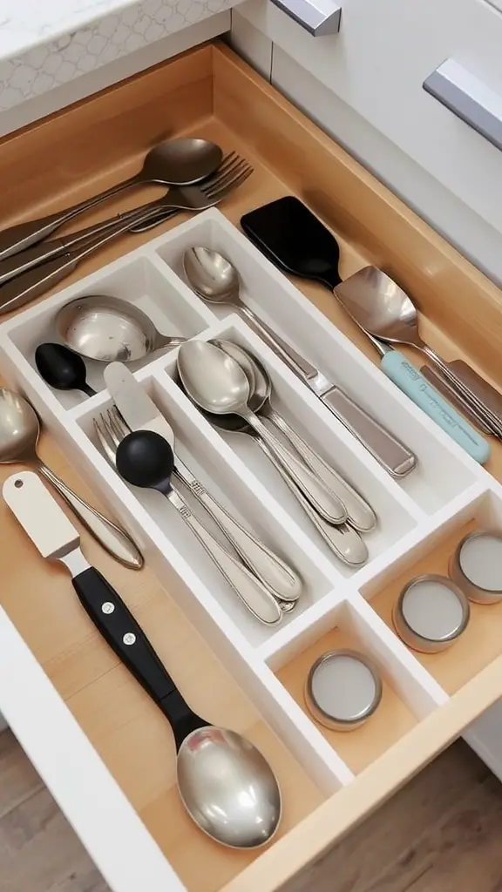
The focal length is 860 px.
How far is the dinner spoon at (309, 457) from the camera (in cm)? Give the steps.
Edge pixels: (221, 339), (368, 531)
Actual size across the view ≈ 20.7 cm
Apparent size = √((368 - 221)² + (531 - 339)²) = 242 px
Depth = focal length × actual size / apparent size = 860 × 20.7 / 242 = 73.6 cm
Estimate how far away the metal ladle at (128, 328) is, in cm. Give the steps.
Edge pixels: (56, 317), (185, 340)
Actual size across the view ≈ 11.9 cm
Apparent size = √((185 - 56)² + (340 - 317)²) = 131 px
Depth = focal length × actual size / apparent size = 860 × 11.9 / 131 = 78.1 cm
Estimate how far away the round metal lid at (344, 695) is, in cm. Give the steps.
Edge pixels: (344, 650), (344, 730)
Actual size across the view ≈ 6.0 cm
Apparent size = 730 - 650 = 80 px
Depth = focal length × actual size / apparent size = 860 × 6.0 / 80 = 64.5 cm
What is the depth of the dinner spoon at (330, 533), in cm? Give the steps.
Edge pixels: (217, 416), (364, 564)
Actual size across the view ≈ 16.8 cm
Apparent size = √((364 - 217)² + (564 - 416)²) = 209 px
Depth = focal length × actual size / apparent size = 860 × 16.8 / 209 = 69.1 cm
